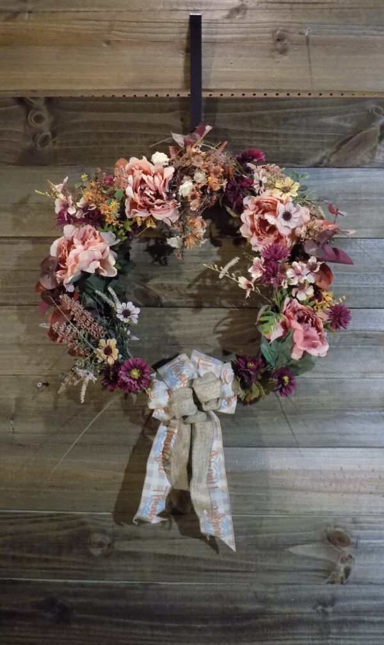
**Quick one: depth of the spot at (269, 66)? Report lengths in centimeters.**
121.1 cm, roughly.

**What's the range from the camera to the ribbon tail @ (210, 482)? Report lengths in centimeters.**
Its depth is about 111.6 cm.

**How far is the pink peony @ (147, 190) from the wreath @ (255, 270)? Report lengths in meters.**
~0.240 m

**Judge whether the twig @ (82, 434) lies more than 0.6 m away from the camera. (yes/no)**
yes

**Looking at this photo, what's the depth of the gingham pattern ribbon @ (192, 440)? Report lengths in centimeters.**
Close to 111.0 cm.

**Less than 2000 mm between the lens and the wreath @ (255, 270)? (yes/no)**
yes

